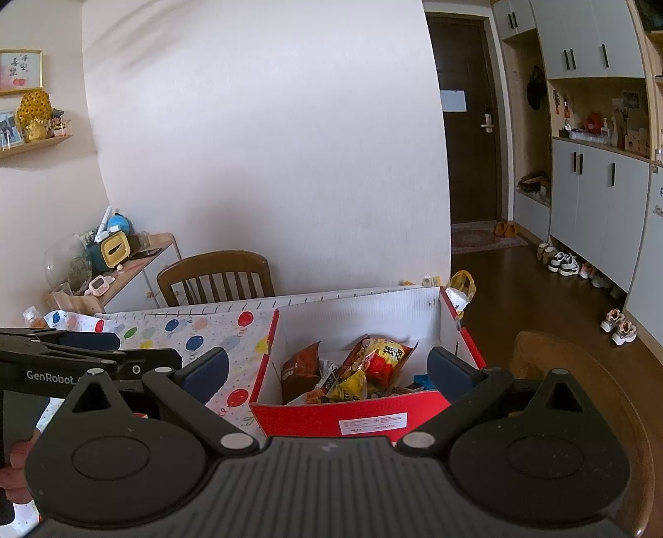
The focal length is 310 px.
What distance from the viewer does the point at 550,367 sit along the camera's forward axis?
409 mm

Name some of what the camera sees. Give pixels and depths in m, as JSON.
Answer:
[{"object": "brown bag", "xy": [300, 368], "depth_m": 0.437}, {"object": "balloon-print tablecloth", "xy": [194, 335], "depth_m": 0.652}, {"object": "cluttered side shelf", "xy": [124, 265], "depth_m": 1.135}, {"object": "wooden chair", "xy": [216, 272], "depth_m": 1.040}, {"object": "yellow-red bag", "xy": [383, 358], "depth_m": 0.423}, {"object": "red cardboard box", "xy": [373, 416], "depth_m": 0.321}]

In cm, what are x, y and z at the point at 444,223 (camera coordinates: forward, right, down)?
(129.4, 51.1, -23.3)

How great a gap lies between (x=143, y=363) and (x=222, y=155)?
1.224m

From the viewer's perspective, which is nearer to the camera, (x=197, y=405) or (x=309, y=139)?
(x=197, y=405)

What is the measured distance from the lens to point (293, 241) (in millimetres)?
1358

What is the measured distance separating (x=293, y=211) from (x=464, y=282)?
82.6cm

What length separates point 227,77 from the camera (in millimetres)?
1026

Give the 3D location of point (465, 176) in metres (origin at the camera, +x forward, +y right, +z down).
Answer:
(2.645, 1.310, -0.953)

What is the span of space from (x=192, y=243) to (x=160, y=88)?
75.8 cm

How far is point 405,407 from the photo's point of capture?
31.3 centimetres

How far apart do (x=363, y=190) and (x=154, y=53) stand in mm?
1157

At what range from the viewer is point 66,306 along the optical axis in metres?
0.761

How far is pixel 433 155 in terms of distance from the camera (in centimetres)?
115.7

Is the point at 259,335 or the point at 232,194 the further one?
the point at 232,194

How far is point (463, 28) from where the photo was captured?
1.981 metres

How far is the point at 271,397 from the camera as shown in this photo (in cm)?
38.3

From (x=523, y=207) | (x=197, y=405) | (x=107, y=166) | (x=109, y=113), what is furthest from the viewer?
(x=523, y=207)
